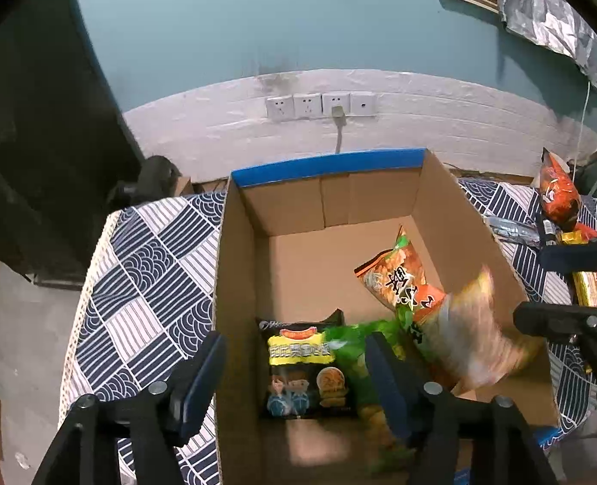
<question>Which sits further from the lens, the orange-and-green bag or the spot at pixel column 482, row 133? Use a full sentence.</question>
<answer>Comparing the spot at pixel column 482, row 133 with the orange-and-green bag, the object at greater depth is the spot at pixel column 482, row 133.</answer>
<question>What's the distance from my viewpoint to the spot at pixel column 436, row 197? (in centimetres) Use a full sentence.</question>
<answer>The camera sees the spot at pixel column 436, row 197 at a depth of 26.4 centimetres.</answer>
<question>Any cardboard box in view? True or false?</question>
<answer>True.</answer>
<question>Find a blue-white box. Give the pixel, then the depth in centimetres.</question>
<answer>I don't see the blue-white box anywhere in the frame.</answer>
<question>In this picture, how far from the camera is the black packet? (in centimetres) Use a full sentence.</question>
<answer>From the lens, the black packet is about 20.1 centimetres away.</answer>
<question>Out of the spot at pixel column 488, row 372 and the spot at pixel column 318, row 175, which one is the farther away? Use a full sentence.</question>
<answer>Comparing the spot at pixel column 318, row 175 and the spot at pixel column 488, row 372, the more distant object is the spot at pixel column 318, row 175.</answer>
